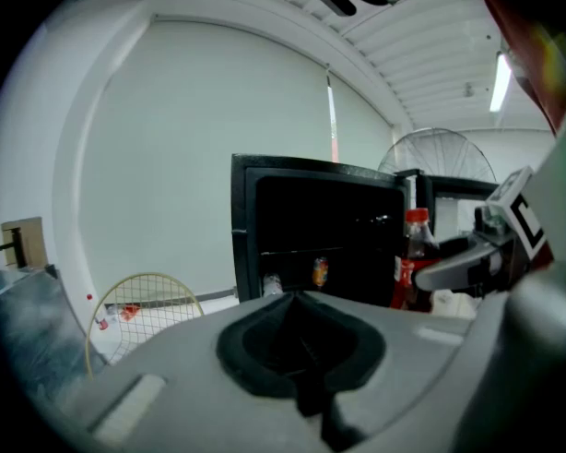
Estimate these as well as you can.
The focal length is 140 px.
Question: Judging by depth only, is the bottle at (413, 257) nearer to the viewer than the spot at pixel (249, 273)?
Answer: Yes

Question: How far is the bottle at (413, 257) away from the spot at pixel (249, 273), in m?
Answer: ~0.219 metres

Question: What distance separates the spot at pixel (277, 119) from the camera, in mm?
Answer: ~791 millimetres

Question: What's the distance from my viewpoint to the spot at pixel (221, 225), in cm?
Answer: ~73.9 centimetres

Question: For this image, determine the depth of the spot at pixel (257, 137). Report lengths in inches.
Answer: ~29.7 inches

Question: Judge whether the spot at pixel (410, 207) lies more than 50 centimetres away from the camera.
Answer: No

